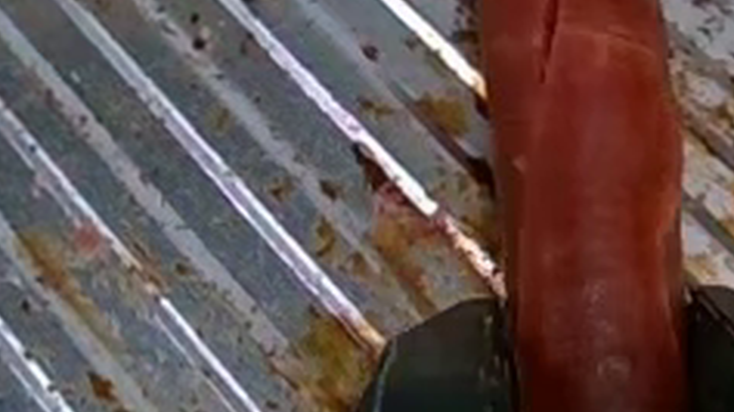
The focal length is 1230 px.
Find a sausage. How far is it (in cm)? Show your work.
Location: (574, 140)
Endpoints: (500, 214), (679, 200)
Size in the image = √((679 - 500)² + (214 - 200)²) = 180 px
Physical size ≈ 1.5 cm
Distance from the camera = focal length · physical size / size in the image = 1230 · 1.5 / 180 = 10.2 cm
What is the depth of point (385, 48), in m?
0.139
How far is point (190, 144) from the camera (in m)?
0.134
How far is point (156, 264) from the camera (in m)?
0.128
